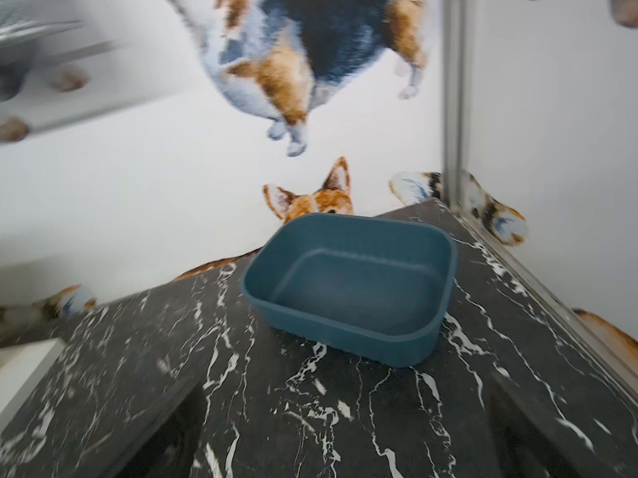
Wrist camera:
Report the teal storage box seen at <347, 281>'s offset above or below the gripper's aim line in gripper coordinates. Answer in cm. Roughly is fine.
down 17 centimeters
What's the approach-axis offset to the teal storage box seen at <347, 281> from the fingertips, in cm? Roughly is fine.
28 centimeters
